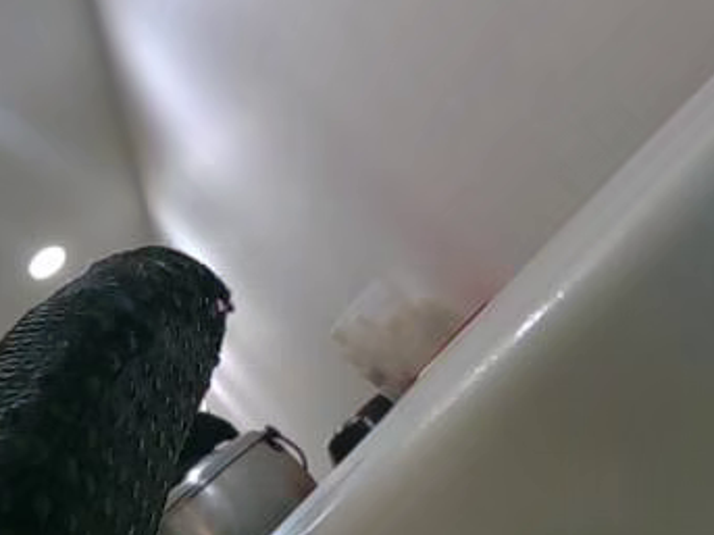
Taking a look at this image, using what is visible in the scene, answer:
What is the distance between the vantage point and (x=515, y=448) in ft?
0.231

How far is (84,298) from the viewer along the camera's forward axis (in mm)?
82

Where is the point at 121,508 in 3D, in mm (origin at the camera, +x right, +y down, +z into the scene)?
(-19, 19, 71)

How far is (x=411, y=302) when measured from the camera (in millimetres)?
1041

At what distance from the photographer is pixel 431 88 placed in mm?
833

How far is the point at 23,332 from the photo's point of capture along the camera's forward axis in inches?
3.21

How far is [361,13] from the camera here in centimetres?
84.6

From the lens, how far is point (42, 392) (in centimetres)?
6.9

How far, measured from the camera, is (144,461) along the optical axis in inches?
2.97

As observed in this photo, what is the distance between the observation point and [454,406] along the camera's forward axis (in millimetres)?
71

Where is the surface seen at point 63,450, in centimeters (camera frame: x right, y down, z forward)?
(-2.2, 1.4, 6.8)

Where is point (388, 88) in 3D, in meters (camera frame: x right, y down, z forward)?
(0.033, -0.188, 0.875)

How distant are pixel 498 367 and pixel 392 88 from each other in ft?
2.712
